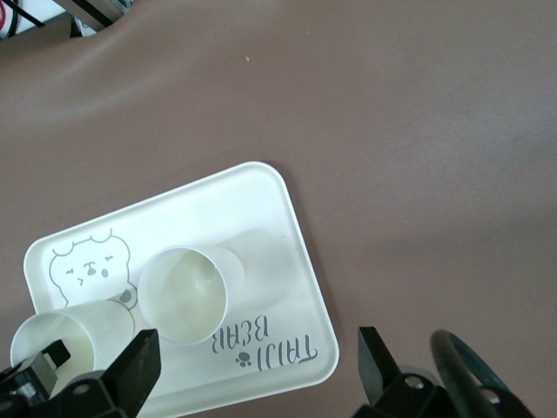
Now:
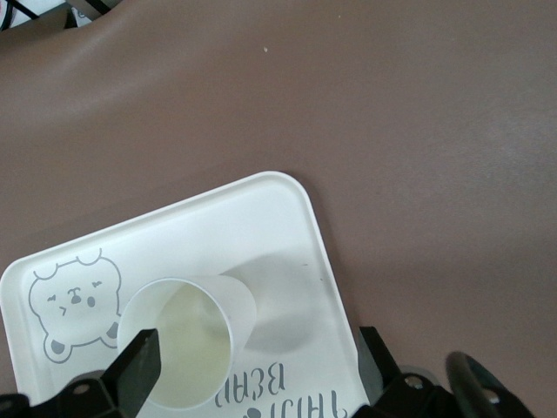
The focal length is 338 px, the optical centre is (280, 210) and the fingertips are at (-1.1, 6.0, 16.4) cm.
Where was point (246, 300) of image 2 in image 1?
[236, 267]
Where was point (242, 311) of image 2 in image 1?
[233, 272]
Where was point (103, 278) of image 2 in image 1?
[114, 253]
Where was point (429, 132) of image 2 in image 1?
[380, 129]
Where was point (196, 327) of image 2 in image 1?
[195, 288]
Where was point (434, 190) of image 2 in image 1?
[384, 175]
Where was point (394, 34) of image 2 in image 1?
[352, 48]
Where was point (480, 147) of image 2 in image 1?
[419, 141]
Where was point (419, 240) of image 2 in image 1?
[373, 215]
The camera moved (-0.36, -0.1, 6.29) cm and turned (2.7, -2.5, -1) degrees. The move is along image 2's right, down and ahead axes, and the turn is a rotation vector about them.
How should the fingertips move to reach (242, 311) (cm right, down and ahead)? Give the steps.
In image 1: (233, 272)
Lens distortion: small
Without the rotation = (233, 272) rotated by (-2.7, 2.5, 1) degrees = (246, 288)
Shift in y = 288 − 311 = -23 px
Pixels from centre = 288 − 210 = 78 px
Depth = (focal length × move down − pixels from centre × move ahead) ÷ shift = (338 × (-0.1) − 78 × 6.29) ÷ (-23) = (-33.8 − 490.62) ÷ (-23) = -524.42 ÷ (-23) = 22.8 cm
Right of the camera = (x − centre x) × depth ÷ focal length = (242 − 280) × 22.8 ÷ 338 = -2.6 cm
Down from the camera = (y − centre y) × depth ÷ focal length = (311 − 210) × 22.8 ÷ 338 = 6.8 cm
From the fingertips = (right, down, depth) − fingertips = (-2.6, 6.8, 22.8) − (-1.1, 6.0, 16.4) = (-1.5, 0.8, 6.4) cm
Between the fingers? no
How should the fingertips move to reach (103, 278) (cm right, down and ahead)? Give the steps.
In image 1: (114, 253)
Lens distortion: small
Without the rotation = (114, 253) rotated by (-2.7, 2.5, 1) degrees = (130, 266)
Shift in x = 130 − 103 = 27 px
Pixels from centre = 130 − 280 = -150 px
Depth = (focal length × move right − pixels from centre × move ahead) ÷ shift = (338 × (-0.36) − (-150) × 6.29) ÷ 27 = (-121.68 − (-943.5)) ÷ 27 = 821.82 ÷ 27 = 30.4 cm
Right of the camera ≈ -16.1 cm
Down from the camera ≈ 6.2 cm
From the fingertips = (right, down, depth) − fingertips = (-16.1, 6.2, 30.4) − (-1.1, 6.0, 16.4) = (-15.0, 0.2, 14.0) cm
Between the fingers? no
